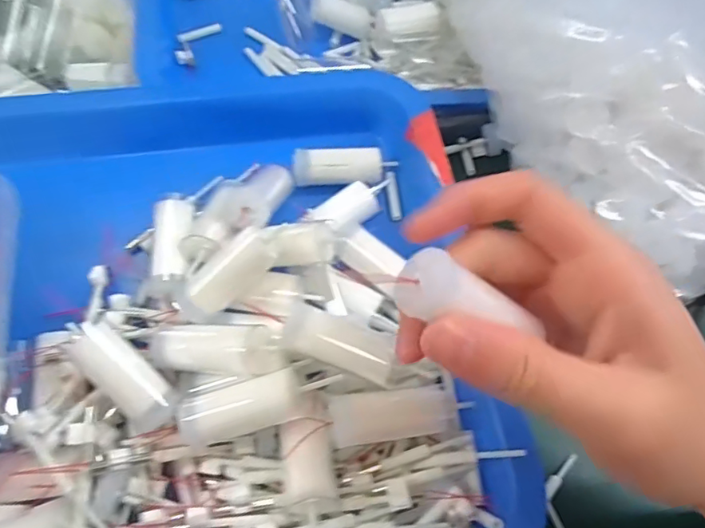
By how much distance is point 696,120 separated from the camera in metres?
0.25

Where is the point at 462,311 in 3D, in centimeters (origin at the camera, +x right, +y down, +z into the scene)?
(3.1, 1.3, 15.0)

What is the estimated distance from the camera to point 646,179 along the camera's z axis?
259 millimetres

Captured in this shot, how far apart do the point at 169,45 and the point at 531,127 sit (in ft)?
0.78

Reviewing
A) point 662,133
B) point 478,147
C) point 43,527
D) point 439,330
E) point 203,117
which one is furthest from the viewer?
point 478,147

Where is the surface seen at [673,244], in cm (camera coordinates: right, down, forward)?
(15.3, -0.9, 25.6)

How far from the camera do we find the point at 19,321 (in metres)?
0.24

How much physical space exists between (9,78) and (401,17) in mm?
261

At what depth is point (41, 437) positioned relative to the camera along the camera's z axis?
0.22 meters

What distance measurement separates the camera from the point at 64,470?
21.1cm

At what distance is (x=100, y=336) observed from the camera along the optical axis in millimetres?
218

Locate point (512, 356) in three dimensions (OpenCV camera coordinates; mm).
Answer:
(44, 25, 147)

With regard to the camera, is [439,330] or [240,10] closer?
[439,330]

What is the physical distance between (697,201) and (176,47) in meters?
0.32

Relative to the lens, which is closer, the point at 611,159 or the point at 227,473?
the point at 227,473

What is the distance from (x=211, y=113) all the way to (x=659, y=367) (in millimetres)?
263

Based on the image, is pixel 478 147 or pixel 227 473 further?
pixel 478 147

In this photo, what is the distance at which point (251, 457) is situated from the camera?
0.23 metres

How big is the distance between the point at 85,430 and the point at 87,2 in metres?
0.28

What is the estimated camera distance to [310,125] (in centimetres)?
32.8

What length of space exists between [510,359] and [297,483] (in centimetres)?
10.7

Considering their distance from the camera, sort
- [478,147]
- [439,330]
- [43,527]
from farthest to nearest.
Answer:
[478,147] > [43,527] > [439,330]

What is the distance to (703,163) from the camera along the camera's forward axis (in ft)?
0.84
